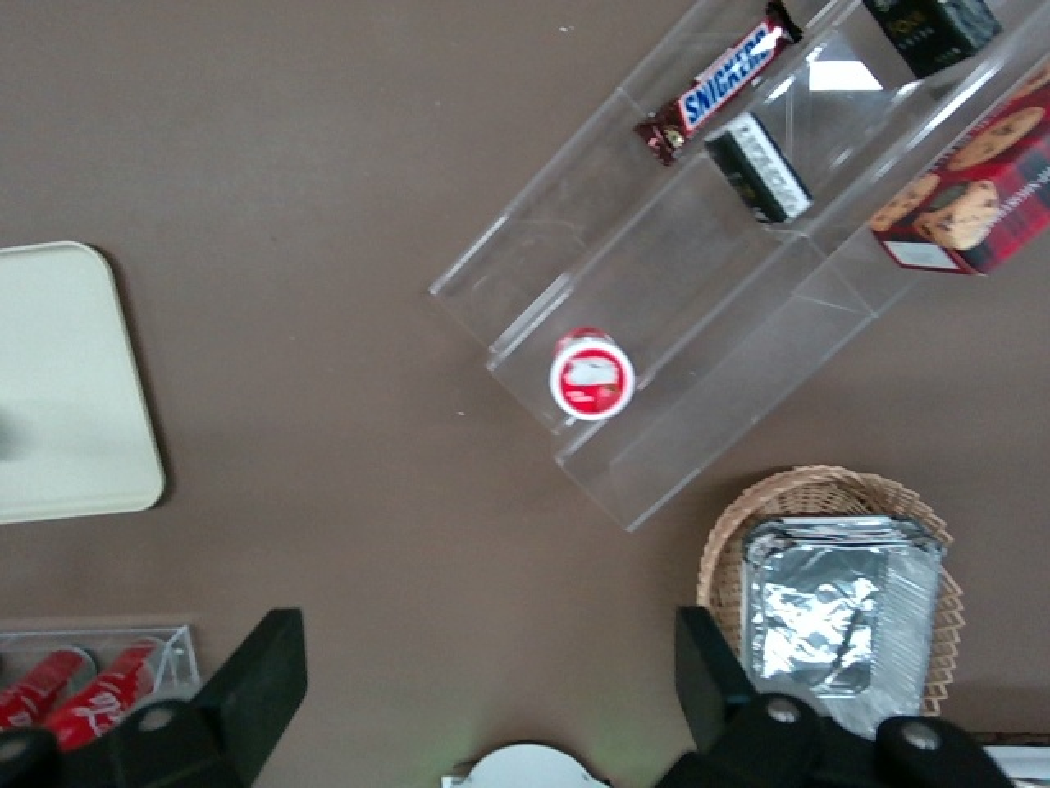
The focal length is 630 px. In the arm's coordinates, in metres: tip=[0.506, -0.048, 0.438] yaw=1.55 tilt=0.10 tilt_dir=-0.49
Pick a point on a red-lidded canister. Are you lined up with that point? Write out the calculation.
Red-lidded canister: at (593, 373)
Going straight down, the gripper lands at: (545, 350)
Gap right in the picture ≈ 0.037 m
Gap up in the picture ≈ 0.009 m, ignoring height (the point only appears below the landing spot because of the viewpoint)
Picture right, in the arm's axes = (cos(yaw), sin(yaw)) = (cos(1.55), sin(1.55)) = (0.021, 1.000)
Picture up, in the arm's axes = (-sin(yaw), cos(yaw)) = (-1.000, 0.021)
Move = gap right × picture right + gap up × picture up = 0.037 × (0.021, 1.000) + 0.009 × (-1.000, 0.021) = (-0.008, 0.037) m
New position = tip + move = (0.506, -0.048) + (-0.008, 0.037) = (0.498, -0.011) m
Length of the move = √((-0.008)² + 0.037²) = 0.038 m
Lined up (within 0.02 m)? 0.038 ≥ 0.02, so no
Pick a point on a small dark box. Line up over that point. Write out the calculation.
Small dark box: at (757, 166)
Going straight down, the gripper lands at: (545, 350)
Gap right in the picture ≈ 0.146 m
Gap up in the picture ≈ 0.141 m
Picture right, in the arm's axes = (cos(yaw), sin(yaw)) = (cos(1.55), sin(1.55)) = (0.021, 1.000)
Picture up, in the arm's axes = (-sin(yaw), cos(yaw)) = (-1.000, 0.021)
Move = gap right × picture right + gap up × picture up = 0.146 × (0.021, 1.000) + 0.141 × (-1.000, 0.021) = (-0.138, 0.149) m
New position = tip + move = (0.506, -0.048) + (-0.138, 0.149) = (0.368, 0.101) m
Length of the move = √((-0.138)² + 0.149²) = 0.203 m
Lined up before the move (within 0.02 m)? 0.203 ≥ 0.02, so no
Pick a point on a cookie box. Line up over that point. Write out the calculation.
Cookie box: at (967, 194)
Going straight down, the gripper lands at: (545, 350)
Gap right in the picture ≈ 0.235 m
Gap up in the picture ≈ 0.114 m
Picture right, in the arm's axes = (cos(yaw), sin(yaw)) = (cos(1.55), sin(1.55)) = (0.021, 1.000)
Picture up, in the arm's axes = (-sin(yaw), cos(yaw)) = (-1.000, 0.021)
Move = gap right × picture right + gap up × picture up = 0.235 × (0.021, 1.000) + 0.114 × (-1.000, 0.021) = (-0.109, 0.237) m
New position = tip + move = (0.506, -0.048) + (-0.109, 0.237) = (0.397, 0.189) m
Length of the move = √((-0.109)² + 0.237²) = 0.261 m
Lined up before the move (within 0.02 m)? 0.261 ≥ 0.02, so no
